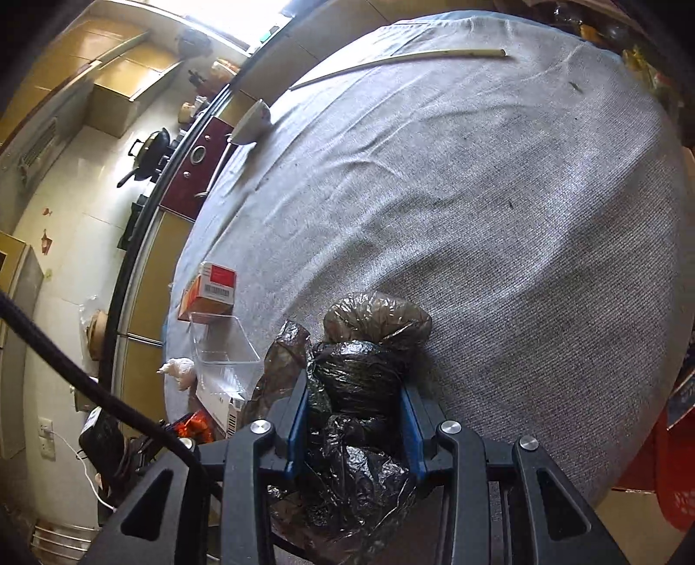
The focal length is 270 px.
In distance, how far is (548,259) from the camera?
0.089 meters

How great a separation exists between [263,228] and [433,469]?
276 millimetres

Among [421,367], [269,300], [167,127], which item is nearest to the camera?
[421,367]

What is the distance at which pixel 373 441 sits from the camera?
0.090 metres

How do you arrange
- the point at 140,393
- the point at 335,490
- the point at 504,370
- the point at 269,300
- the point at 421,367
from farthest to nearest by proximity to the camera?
the point at 140,393, the point at 269,300, the point at 421,367, the point at 504,370, the point at 335,490

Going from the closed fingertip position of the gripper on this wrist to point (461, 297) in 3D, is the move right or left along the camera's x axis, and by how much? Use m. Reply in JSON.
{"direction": "right", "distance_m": 0.049}

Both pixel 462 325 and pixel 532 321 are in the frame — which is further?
pixel 462 325

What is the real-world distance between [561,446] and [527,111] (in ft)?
0.587

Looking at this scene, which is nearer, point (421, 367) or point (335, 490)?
point (335, 490)

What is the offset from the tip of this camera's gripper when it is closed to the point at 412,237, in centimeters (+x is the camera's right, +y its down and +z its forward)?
(3.2, -7.5, 1.2)

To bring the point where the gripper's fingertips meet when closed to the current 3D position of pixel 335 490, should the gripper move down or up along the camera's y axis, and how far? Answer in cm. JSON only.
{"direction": "down", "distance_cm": 2.4}

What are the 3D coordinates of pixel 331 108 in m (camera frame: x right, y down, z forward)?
(-0.027, -0.253, 0.272)

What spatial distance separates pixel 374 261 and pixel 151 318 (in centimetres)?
71.3

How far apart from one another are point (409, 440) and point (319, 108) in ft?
1.297

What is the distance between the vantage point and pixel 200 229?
0.528 m

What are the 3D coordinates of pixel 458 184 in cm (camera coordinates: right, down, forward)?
(5.9, -6.8, 12.9)

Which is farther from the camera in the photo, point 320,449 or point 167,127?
point 167,127

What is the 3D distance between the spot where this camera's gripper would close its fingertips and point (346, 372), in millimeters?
33

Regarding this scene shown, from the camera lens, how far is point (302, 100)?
369mm

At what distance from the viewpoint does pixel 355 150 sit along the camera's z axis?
0.203m

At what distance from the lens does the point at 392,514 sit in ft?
0.220

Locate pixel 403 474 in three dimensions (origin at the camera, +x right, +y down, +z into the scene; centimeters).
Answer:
(1.7, 5.6, 7.5)

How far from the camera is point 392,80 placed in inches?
8.11

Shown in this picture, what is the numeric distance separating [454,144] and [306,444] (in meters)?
0.179

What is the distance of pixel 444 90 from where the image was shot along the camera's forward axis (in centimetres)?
15.4

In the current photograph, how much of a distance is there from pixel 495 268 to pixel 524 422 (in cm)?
6.7

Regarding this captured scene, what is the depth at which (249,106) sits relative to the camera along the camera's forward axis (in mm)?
1058
